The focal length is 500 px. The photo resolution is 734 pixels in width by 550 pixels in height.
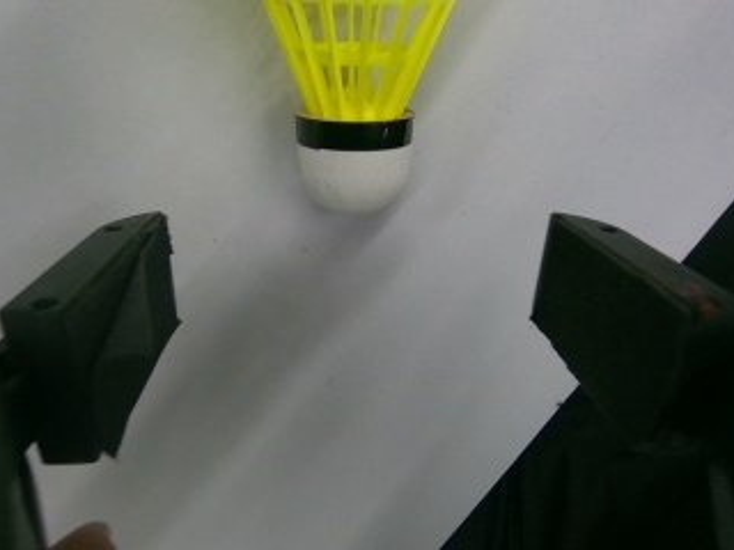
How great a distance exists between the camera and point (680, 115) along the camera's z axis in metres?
0.158

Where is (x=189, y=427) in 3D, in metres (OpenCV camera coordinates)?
(-0.049, 0.042, 0.134)

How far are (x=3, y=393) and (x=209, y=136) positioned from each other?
0.257ft

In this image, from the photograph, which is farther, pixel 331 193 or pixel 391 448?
pixel 391 448

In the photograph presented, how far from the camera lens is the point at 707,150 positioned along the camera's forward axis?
6.45 inches

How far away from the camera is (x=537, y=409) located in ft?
0.544

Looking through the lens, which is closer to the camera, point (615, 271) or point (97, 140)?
point (615, 271)

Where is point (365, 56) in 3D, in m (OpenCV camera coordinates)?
(0.000, -0.044, 0.100)

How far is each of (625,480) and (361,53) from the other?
25.5 cm

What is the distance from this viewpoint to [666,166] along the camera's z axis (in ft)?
0.527

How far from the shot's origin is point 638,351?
0.265 feet

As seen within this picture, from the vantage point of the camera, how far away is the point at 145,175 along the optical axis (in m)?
0.118

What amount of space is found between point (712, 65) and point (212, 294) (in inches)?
6.43

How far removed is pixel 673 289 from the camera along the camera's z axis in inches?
2.98

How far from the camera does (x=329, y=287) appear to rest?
0.450 ft

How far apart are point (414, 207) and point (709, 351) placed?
0.265 ft

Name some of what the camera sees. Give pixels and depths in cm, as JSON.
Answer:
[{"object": "cork", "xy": [352, 175], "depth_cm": 10.8}]

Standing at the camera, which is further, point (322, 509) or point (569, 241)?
point (322, 509)
